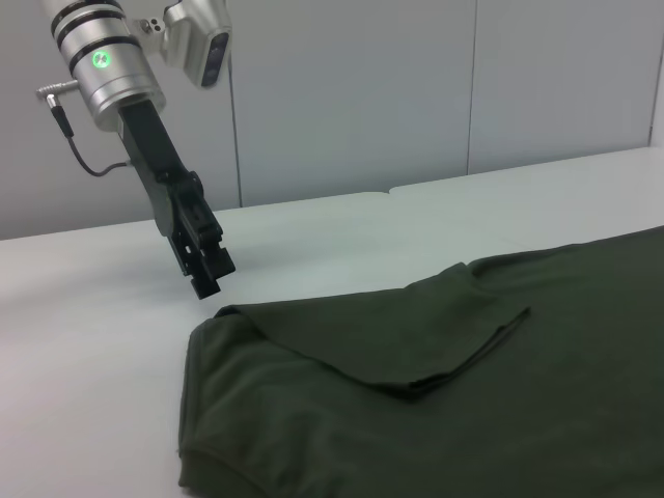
The point at (431, 17) sits 947 millimetres from the camera.
The estimated distance from the point at (431, 17) to the point at (631, 221) is 425 millimetres.
The Euclidean distance from the point at (448, 216) to the point at (224, 75) measures 360 millimetres.
Relative to the point at (396, 365), the point at (448, 216) is further back by 370 millimetres.
Along the camera's viewing axis, the point at (631, 221) is 751 millimetres out.
By my estimate, the point at (383, 304) is 527 millimetres from the camera.
From where the picture was taken, the point at (328, 154) is about 953 millimetres away.
